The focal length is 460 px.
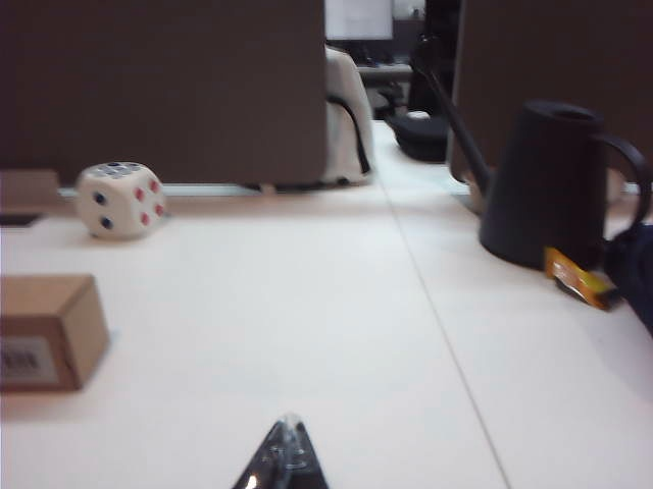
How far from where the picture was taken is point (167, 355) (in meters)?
0.39

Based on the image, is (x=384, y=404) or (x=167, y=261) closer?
(x=384, y=404)

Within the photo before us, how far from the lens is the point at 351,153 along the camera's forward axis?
78.7cm

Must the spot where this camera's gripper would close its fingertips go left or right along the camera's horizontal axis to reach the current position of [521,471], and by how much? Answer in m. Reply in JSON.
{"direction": "right", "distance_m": 0.126}

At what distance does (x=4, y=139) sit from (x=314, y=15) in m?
0.51

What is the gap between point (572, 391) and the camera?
0.35 metres

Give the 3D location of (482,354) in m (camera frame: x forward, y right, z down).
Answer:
(0.392, 0.126, 0.094)

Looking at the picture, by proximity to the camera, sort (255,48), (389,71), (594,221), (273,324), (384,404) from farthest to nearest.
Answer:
(389,71) > (255,48) > (594,221) > (273,324) > (384,404)

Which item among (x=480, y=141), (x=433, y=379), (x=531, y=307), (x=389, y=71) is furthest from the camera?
(x=389, y=71)

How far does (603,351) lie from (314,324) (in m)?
0.25

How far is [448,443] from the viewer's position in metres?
0.31

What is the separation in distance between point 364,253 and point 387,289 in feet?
0.30

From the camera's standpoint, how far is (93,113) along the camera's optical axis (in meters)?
0.70

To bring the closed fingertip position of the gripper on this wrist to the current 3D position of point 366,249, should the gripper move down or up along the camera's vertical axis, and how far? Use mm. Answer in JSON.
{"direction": "up", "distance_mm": 30}

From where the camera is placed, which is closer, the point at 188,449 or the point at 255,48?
the point at 188,449

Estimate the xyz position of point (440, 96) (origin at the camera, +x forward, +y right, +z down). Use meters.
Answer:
(0.681, 0.158, -0.215)

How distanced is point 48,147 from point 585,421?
0.78m

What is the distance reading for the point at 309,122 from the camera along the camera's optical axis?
0.72 meters

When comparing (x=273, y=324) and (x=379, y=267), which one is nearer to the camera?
(x=273, y=324)

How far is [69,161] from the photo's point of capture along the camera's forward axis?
0.73 m

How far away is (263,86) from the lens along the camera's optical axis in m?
0.69

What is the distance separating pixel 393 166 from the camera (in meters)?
0.94

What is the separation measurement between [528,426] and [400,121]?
2.712 feet

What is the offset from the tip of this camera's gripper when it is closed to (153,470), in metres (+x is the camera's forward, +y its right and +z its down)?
(0.193, -0.102, 0.104)

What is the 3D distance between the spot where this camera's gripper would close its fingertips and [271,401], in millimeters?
261

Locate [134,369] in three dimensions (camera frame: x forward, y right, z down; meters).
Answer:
(0.375, -0.160, 0.102)

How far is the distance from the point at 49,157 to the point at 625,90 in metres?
0.89
